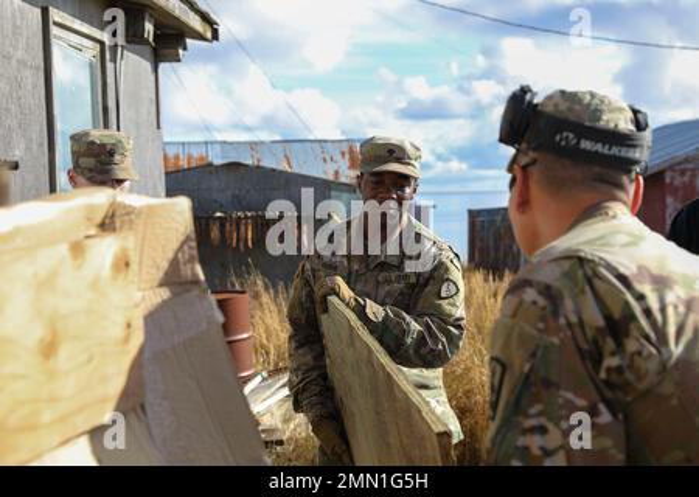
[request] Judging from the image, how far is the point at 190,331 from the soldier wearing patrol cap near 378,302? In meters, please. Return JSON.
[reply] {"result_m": 1.88}
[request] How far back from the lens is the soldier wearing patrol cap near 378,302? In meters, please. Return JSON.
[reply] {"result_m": 3.96}
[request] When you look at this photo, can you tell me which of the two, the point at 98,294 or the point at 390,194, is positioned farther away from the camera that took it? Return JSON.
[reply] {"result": "point at 390,194"}
